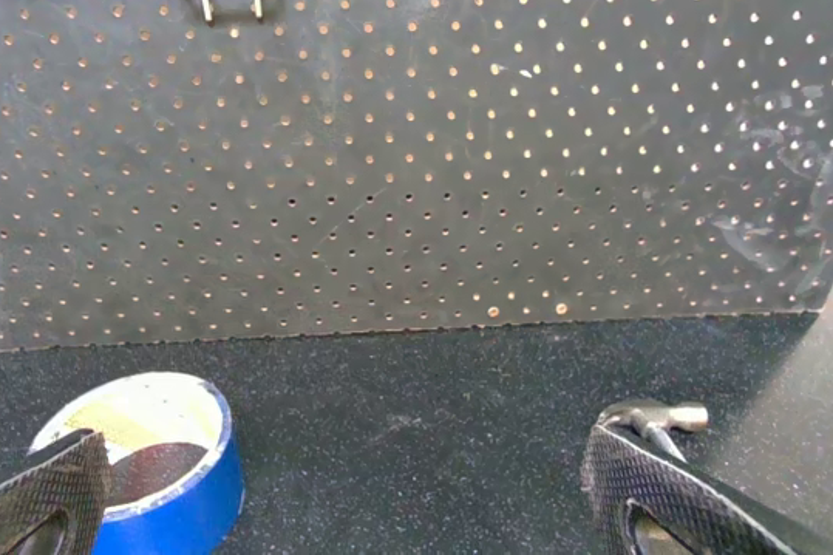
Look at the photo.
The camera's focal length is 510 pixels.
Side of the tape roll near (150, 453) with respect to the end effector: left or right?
Left
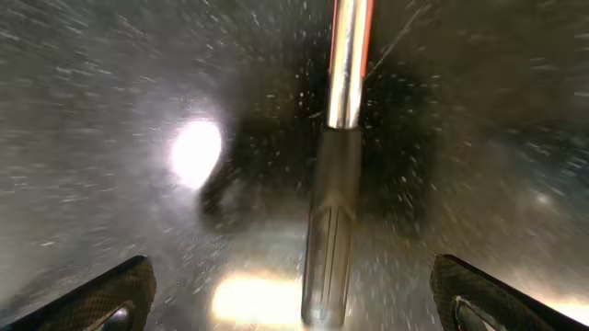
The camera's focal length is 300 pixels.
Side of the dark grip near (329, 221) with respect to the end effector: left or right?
Right
